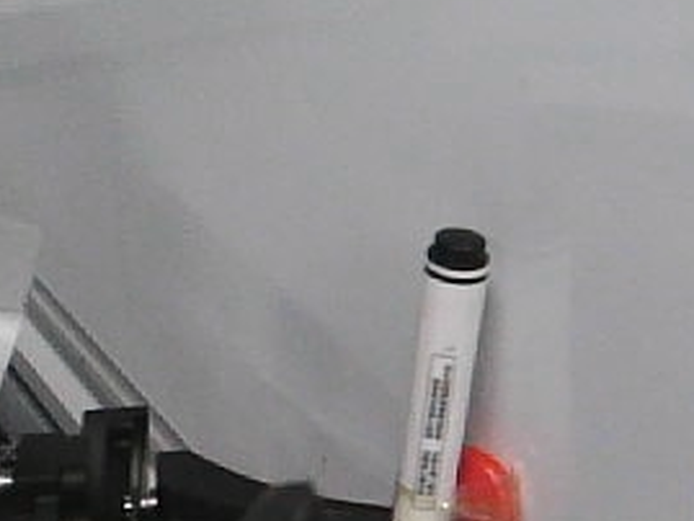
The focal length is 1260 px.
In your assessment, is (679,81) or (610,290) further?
(610,290)

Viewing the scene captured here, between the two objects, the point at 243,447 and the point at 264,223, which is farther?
the point at 243,447

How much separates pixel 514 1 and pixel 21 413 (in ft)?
1.643

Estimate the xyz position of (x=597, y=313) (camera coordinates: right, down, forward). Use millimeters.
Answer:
(57, 12, 283)

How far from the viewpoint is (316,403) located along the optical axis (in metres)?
0.412

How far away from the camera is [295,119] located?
377 mm

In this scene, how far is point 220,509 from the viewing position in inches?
12.82

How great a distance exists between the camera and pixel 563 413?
30.3cm

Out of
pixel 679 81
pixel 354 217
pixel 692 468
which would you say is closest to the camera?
pixel 679 81

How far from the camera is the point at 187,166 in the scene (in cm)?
45.0

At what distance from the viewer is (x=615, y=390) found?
0.285m

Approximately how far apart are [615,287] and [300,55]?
0.133m

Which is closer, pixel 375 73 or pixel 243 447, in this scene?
pixel 375 73

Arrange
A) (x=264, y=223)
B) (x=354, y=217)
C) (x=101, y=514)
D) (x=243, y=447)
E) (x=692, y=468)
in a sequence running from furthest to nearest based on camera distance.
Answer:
1. (x=243, y=447)
2. (x=264, y=223)
3. (x=354, y=217)
4. (x=101, y=514)
5. (x=692, y=468)

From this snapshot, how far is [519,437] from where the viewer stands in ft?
1.053

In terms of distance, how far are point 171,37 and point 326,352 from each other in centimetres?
12.2

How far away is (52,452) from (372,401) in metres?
0.099

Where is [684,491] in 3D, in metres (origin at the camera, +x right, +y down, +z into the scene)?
(0.074, 0.051, 0.274)

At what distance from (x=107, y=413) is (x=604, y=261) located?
15.9 centimetres

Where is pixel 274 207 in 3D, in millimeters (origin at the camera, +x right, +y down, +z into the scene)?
(-22, -17, 402)

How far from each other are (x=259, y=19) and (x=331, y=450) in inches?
5.43

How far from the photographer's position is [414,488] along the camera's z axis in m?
0.317

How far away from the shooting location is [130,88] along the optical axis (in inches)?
18.77
